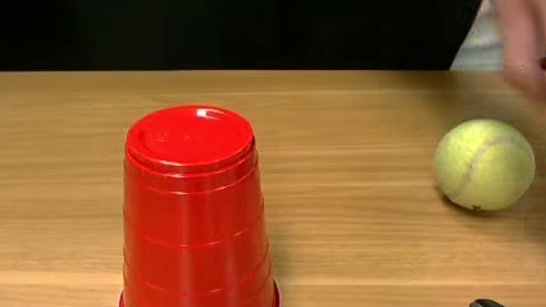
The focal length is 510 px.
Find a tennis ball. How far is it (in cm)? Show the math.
Pixel: (483, 163)
Opposite edges: (484, 119), (484, 211)
Size in the image = 211 - 119 = 92 px
Real size ≈ 6.6 cm
Depth = focal length · real size / size in the image = 510 · 6.6 / 92 = 36.6 cm
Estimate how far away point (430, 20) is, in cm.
63.3
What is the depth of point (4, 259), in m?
0.334
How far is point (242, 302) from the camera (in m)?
0.256
